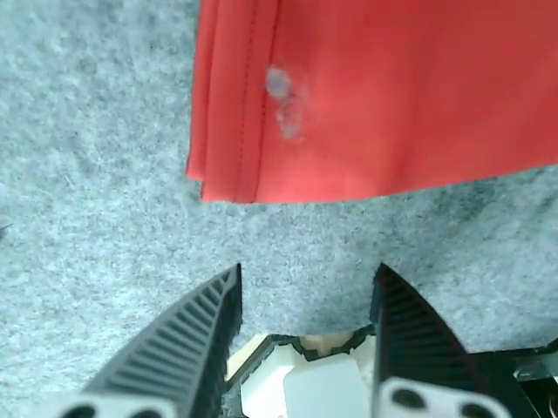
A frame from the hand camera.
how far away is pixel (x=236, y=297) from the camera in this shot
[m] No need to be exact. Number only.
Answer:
0.12
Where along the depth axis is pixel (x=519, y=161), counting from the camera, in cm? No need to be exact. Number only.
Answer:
16
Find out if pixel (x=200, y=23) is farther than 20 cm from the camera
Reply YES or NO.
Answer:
NO.
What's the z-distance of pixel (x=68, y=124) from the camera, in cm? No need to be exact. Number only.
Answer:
14
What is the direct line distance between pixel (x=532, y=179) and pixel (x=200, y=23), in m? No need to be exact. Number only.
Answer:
0.16
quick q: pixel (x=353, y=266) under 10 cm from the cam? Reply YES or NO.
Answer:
NO.
